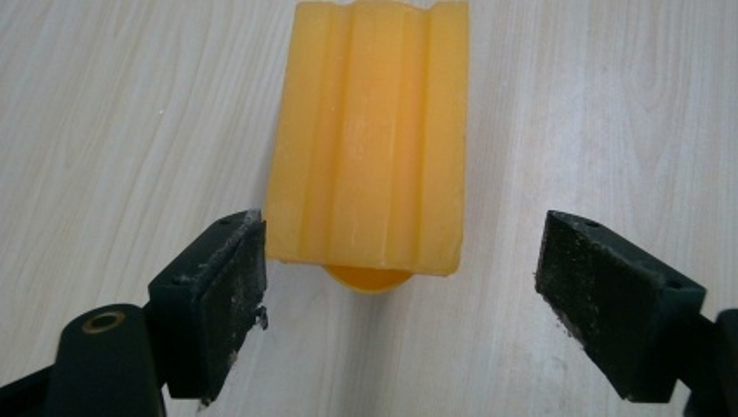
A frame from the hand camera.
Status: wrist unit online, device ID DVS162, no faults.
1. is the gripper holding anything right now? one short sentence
No, the jaws are open and not gripping anything.
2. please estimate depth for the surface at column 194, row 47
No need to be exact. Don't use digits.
two hundred sixty-one millimetres
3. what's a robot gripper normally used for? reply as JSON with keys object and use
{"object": "robot gripper", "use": "grasping, holding and moving objects"}
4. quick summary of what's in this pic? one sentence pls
An orange-yellow ribbed block sits over a rounded orange object on a pale wood-grain surface, with two black gripper jaws at the lower left and right.
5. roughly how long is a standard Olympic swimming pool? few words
50 metres
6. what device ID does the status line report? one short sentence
The device ID is DVS162.
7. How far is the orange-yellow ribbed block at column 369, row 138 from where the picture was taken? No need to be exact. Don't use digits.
one hundred thirty-seven millimetres
